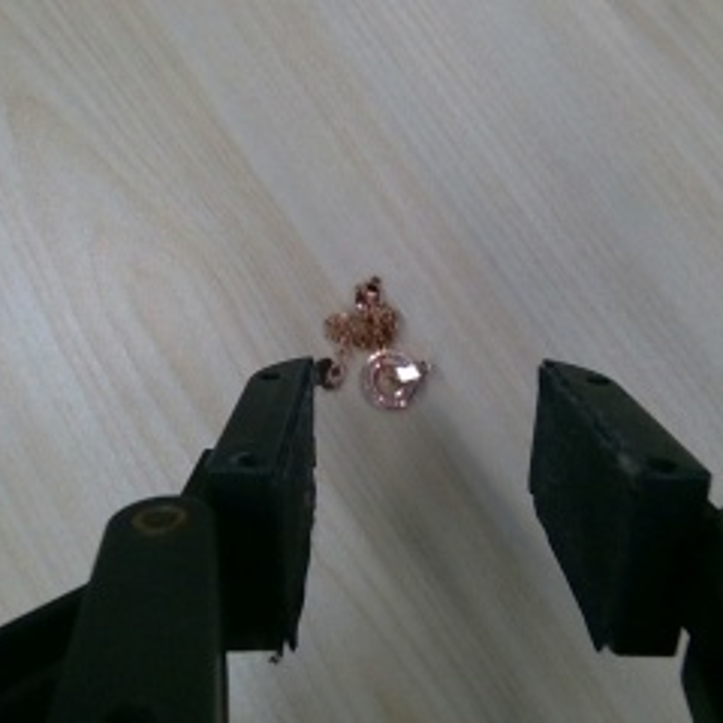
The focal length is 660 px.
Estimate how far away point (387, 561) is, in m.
0.139
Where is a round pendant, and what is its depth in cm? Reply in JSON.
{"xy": [396, 375], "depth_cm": 14.2}
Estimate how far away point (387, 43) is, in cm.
14.9
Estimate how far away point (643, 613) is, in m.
0.073
